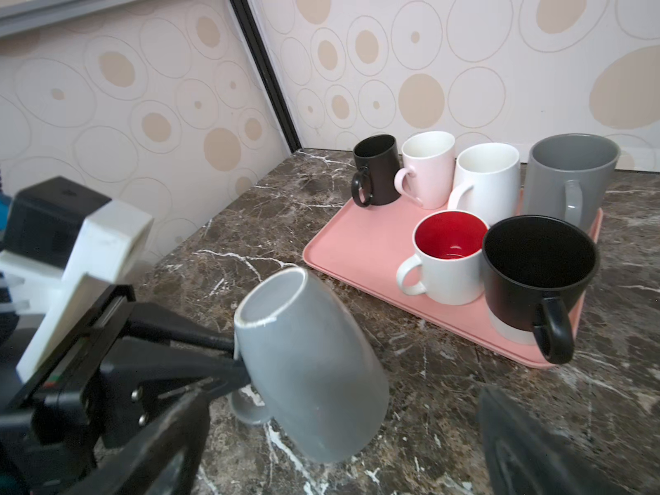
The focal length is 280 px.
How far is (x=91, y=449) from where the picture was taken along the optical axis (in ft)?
0.527

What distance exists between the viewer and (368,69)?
61.3 cm

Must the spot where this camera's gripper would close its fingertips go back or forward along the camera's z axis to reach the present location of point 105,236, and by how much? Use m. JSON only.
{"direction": "forward", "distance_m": 0.036}

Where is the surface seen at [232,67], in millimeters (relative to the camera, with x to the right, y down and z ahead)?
(-254, -441, 735)

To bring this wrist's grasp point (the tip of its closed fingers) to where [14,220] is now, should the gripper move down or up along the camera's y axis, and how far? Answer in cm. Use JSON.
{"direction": "up", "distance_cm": 6.0}

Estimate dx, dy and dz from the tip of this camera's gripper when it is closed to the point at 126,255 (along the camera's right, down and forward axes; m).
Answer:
(-0.100, -0.046, 0.042)

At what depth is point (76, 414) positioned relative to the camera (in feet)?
0.460

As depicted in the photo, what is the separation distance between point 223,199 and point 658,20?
86.8cm

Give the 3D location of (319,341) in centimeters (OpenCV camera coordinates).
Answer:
(-0.6, 5.1, 16.0)

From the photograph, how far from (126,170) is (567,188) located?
77.7cm

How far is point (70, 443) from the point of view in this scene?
14.6 centimetres

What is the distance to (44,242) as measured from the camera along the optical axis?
128 mm

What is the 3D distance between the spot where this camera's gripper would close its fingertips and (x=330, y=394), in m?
0.077

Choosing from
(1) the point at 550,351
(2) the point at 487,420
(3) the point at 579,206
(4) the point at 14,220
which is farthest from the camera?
(3) the point at 579,206

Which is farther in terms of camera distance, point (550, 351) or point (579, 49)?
point (579, 49)

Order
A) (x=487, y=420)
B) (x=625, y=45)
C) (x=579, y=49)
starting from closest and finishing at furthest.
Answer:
1. (x=487, y=420)
2. (x=625, y=45)
3. (x=579, y=49)

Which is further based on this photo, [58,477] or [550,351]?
[550,351]

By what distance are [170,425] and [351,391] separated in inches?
4.54

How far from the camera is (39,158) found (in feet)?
1.722

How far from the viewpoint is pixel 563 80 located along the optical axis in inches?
16.45

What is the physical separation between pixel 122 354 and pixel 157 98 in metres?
0.655

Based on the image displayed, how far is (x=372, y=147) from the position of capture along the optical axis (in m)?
0.528

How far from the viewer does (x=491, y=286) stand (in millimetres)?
259

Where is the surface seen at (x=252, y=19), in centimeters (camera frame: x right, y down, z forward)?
(-19.7, -54.8, 71.4)

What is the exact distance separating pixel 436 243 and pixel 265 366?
274mm

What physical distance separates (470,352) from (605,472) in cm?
12.4

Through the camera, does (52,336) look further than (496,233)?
No
